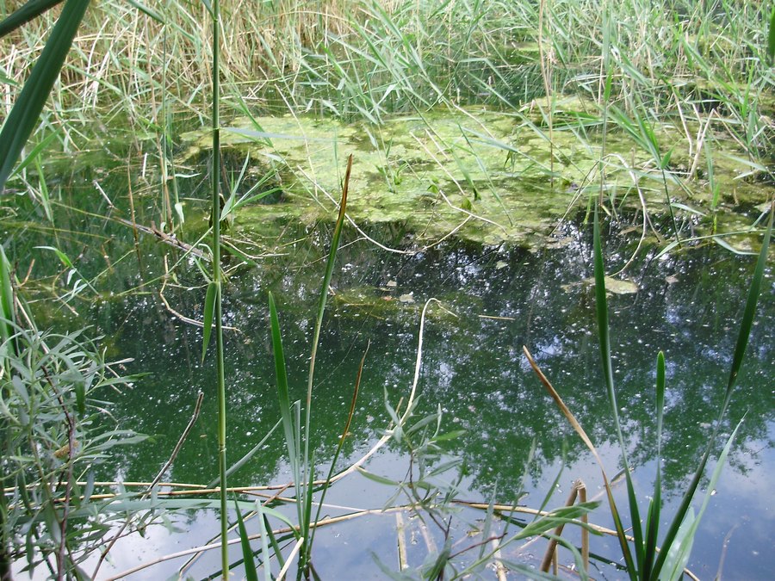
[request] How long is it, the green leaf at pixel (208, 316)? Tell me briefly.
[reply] Somewhere around 0.15 meters.
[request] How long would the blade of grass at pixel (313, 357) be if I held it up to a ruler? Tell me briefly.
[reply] Probably 0.81 meters.
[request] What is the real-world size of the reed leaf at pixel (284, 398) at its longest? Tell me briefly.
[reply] It measures roughly 0.45 meters.
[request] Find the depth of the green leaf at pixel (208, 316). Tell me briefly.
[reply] Estimated at 2.02 meters.
